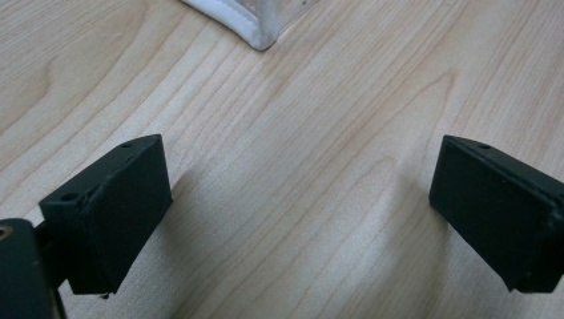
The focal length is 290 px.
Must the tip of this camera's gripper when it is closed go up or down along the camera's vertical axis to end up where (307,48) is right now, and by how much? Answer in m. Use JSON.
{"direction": "up", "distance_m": 0.042}

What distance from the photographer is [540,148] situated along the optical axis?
107 millimetres

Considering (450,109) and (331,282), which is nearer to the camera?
(331,282)

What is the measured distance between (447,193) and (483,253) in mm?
17

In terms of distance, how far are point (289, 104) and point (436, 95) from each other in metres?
0.06

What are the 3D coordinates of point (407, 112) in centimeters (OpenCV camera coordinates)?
(4.8, -1.8, 11.1)

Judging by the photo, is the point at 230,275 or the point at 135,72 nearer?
the point at 230,275

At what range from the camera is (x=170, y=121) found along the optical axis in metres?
0.11

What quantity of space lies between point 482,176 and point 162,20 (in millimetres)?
133

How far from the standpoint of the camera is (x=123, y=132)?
0.349 feet

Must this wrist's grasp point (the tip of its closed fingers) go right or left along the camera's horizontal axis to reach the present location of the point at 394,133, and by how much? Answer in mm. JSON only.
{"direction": "right", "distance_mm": 37}

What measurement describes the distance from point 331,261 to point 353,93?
0.06 metres

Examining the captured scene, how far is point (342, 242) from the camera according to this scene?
92 mm

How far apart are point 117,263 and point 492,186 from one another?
84 millimetres

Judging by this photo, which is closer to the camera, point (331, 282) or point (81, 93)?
point (331, 282)

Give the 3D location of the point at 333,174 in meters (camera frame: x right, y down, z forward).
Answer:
(0.018, 0.005, 0.101)

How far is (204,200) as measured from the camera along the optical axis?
0.319 ft

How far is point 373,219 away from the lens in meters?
0.10

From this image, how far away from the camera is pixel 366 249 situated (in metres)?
0.09

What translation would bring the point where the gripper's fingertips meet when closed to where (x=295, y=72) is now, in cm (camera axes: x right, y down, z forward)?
(0.1, -3.1, 0.9)

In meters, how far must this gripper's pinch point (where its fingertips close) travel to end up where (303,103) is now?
0.02

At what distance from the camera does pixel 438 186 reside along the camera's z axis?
88mm

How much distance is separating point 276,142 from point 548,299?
9.6cm

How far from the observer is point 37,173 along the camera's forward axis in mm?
100

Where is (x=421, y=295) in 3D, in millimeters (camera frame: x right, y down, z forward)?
(42, 41, 87)
